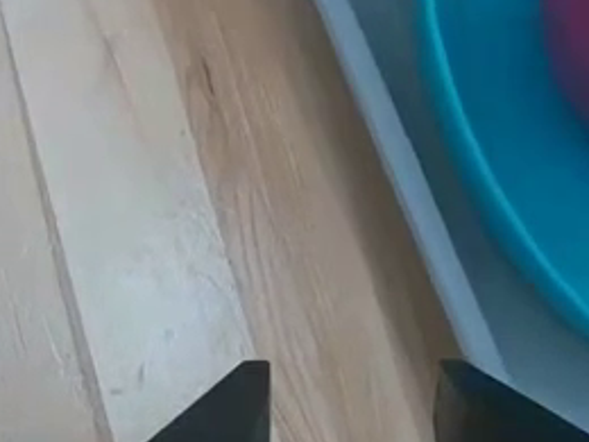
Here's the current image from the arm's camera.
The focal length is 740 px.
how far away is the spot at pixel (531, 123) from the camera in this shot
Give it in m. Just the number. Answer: 0.270
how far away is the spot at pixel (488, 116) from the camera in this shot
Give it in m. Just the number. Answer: 0.262
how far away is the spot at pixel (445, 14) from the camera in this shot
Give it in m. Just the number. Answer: 0.264
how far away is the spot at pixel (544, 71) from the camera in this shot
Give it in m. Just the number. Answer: 0.279
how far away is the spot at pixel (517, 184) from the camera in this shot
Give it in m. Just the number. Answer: 0.259
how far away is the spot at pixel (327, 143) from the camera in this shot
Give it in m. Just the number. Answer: 0.240
